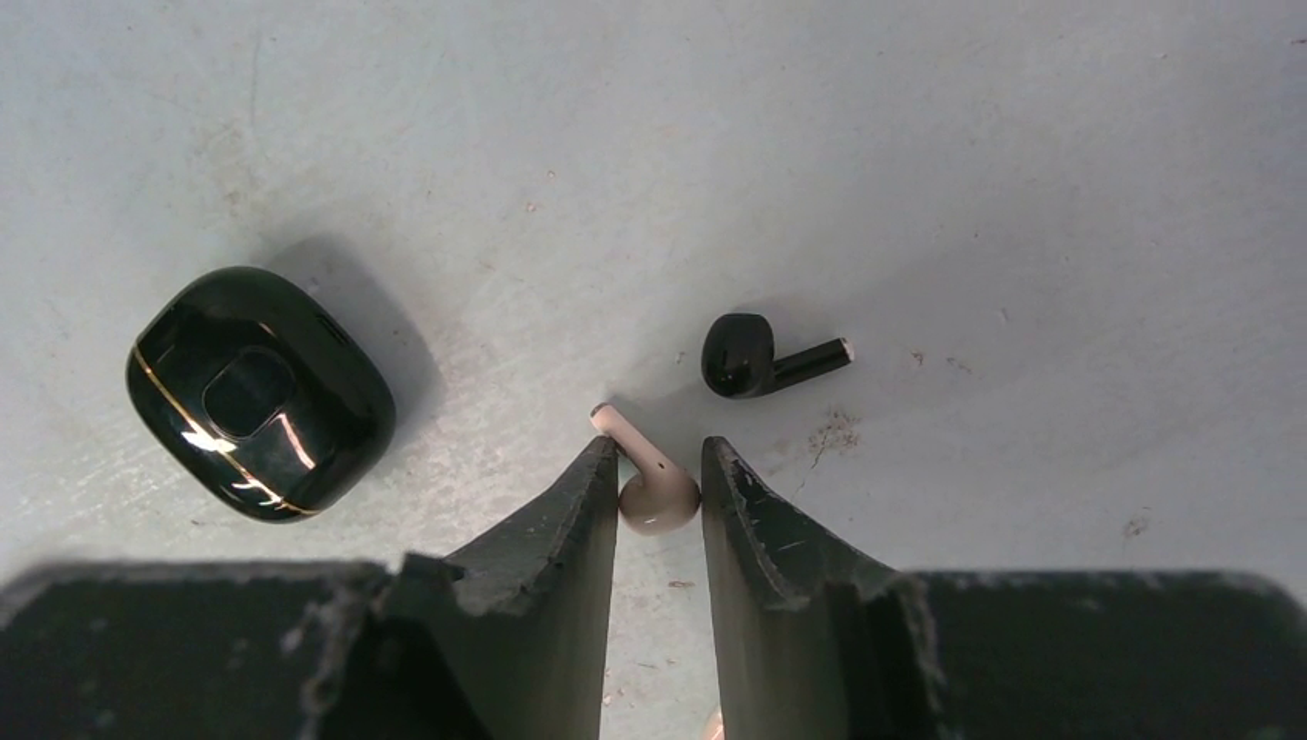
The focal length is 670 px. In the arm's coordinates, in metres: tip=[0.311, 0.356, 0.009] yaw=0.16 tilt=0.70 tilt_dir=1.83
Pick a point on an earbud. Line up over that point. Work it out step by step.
Earbud: pixel (746, 373)
Where the gripper would land: (655, 450)
Offset right in the picture ≈ 0.020 m
Offset up in the picture ≈ 0.019 m
Picture right, in the arm's axes = (cos(yaw), sin(yaw)) = (cos(0.16), sin(0.16)) = (0.987, 0.159)
Picture up, in the arm's axes = (-sin(yaw), cos(yaw)) = (-0.159, 0.987)
Move = offset right × picture right + offset up × picture up = 0.020 × (0.987, 0.159) + 0.019 × (-0.159, 0.987) = (0.017, 0.022) m
New position = tip + move = (0.311, 0.356) + (0.017, 0.022) = (0.328, 0.378) m
Length of the move = √(0.017² + 0.022²) = 0.028 m
Lined up already (within 0.02 m)? 0.028 ≥ 0.02, so no
